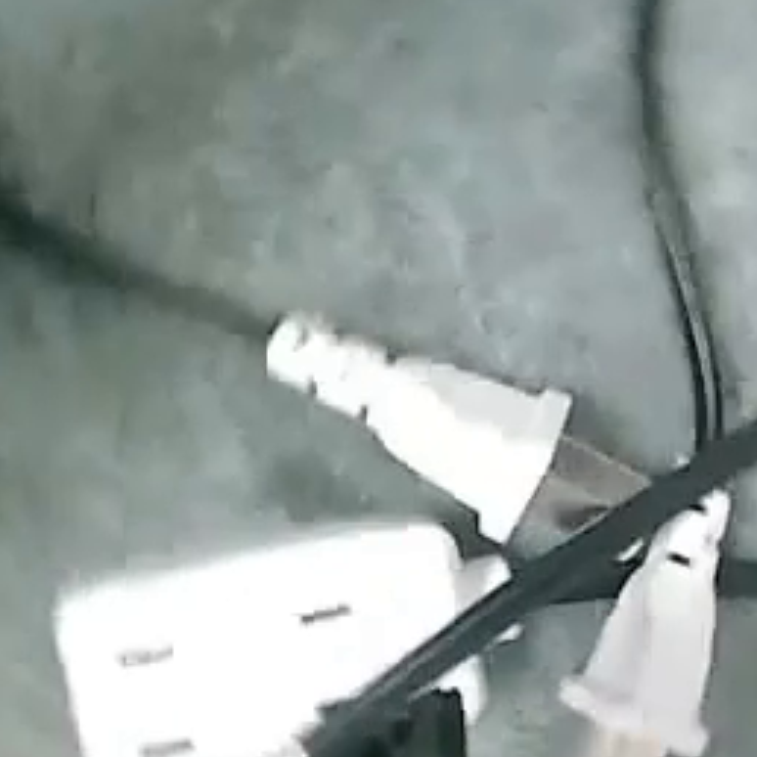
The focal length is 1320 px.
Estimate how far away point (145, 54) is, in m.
0.173
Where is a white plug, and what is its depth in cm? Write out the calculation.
Position in the image: (638, 690)
Edge pixels: (587, 665), (707, 677)
Size in the image = √((707 - 587)² + (677 - 665)²) = 121 px
True size ≈ 1.7 cm
Distance = focal length · true size / size in the image = 1320 · 1.7 / 121 = 18.5 cm
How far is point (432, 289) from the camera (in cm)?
18.2
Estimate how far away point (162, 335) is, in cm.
17.8
